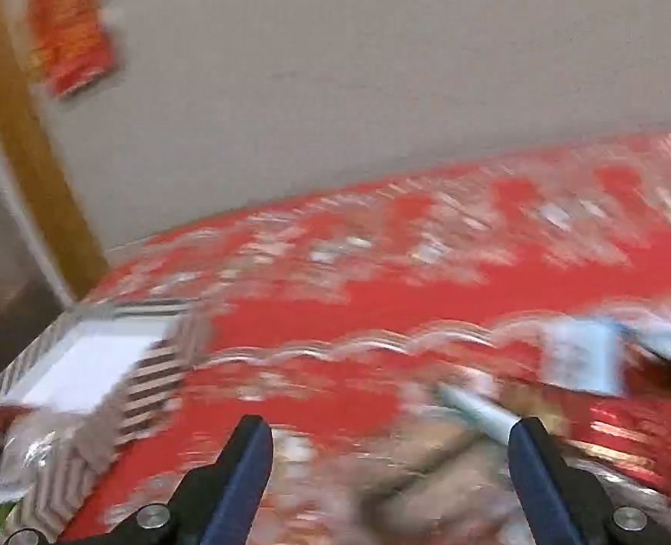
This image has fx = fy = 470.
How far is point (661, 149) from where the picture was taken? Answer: About 0.40 m.
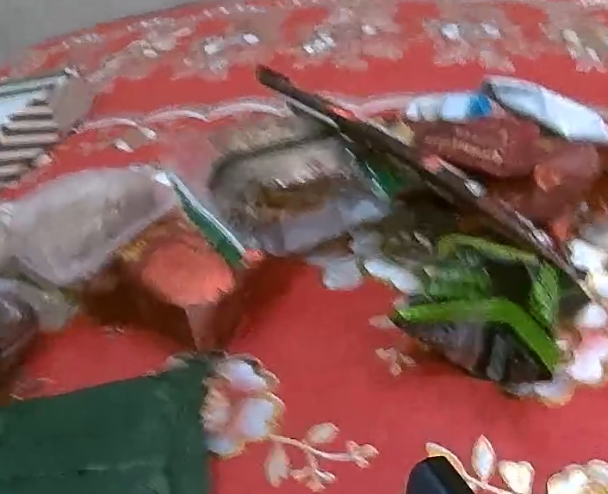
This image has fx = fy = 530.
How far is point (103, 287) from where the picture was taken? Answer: About 0.18 m.
